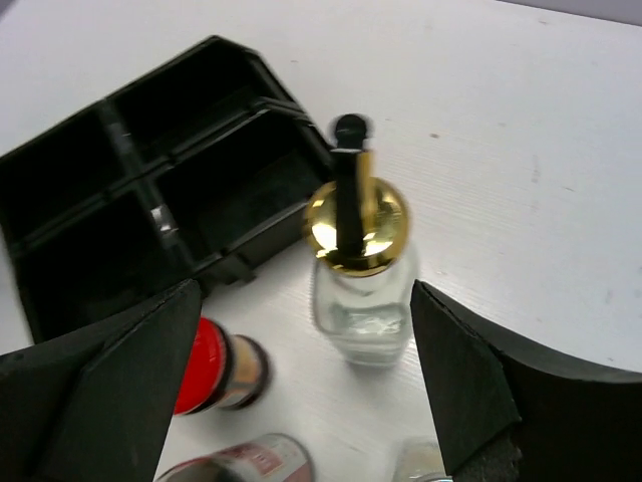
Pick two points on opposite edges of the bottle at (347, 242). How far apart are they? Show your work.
Actual size ≈ 3.1 cm
Endpoints: (311, 246), (408, 236)
Size in pixels = √((408 - 311)² + (246 - 236)²) = 98 px
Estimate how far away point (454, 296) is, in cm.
36.9
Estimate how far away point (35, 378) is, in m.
0.064
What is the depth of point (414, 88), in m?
0.460
